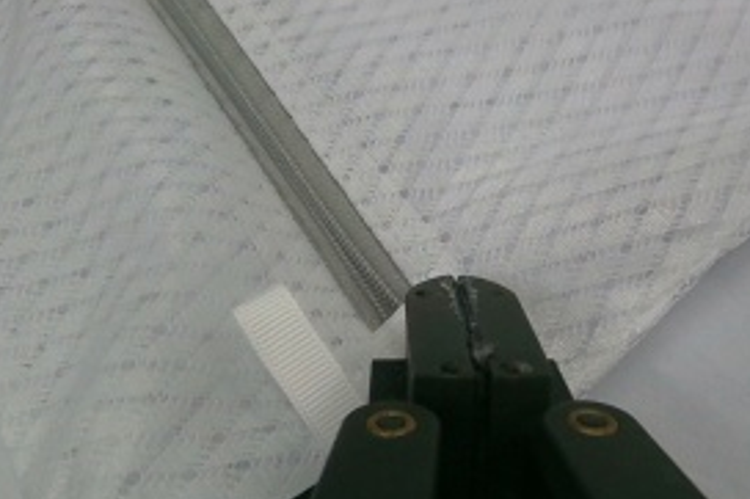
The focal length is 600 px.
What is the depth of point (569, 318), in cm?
9.6
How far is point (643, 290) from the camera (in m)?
0.11
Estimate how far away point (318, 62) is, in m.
0.14
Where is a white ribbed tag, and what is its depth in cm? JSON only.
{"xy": [293, 354], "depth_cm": 9.6}
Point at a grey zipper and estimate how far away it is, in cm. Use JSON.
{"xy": [370, 277], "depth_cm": 10.7}
